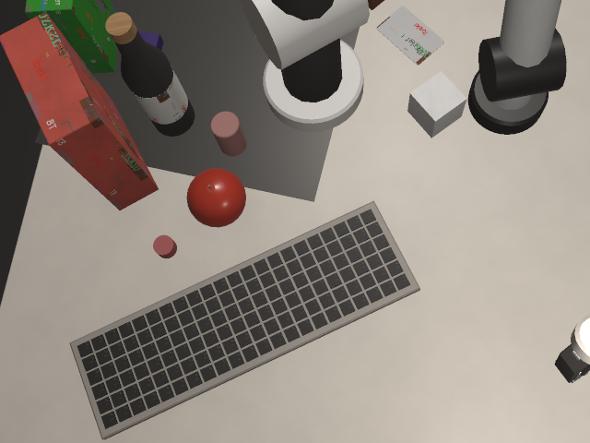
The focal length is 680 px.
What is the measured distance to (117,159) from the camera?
814 millimetres

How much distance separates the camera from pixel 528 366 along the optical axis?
820mm

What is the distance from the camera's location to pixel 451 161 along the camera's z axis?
90.8 cm

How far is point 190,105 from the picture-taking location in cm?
94.1

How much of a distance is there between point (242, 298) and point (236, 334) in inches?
1.81

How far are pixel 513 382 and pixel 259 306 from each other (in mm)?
322

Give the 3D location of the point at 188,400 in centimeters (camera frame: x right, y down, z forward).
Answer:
(-13.2, 22.2, 84.4)

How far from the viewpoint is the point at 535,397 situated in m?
0.81

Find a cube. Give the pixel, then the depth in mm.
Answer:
(436, 104), 878 mm

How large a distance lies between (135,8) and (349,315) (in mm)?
568

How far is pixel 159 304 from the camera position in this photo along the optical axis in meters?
0.87

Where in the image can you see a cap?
(165, 246)

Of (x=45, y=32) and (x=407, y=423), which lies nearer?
(x=45, y=32)

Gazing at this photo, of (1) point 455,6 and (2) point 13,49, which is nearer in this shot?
(2) point 13,49

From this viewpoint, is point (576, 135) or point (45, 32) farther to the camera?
point (576, 135)

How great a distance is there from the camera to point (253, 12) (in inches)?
29.39

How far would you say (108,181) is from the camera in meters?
0.85

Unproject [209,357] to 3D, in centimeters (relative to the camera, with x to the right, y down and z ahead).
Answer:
(-10.6, 17.0, 84.6)

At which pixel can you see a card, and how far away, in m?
(410, 35), 0.970 m

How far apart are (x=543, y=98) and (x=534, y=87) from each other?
0.08 meters

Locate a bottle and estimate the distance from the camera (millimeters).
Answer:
(150, 77), 818 millimeters
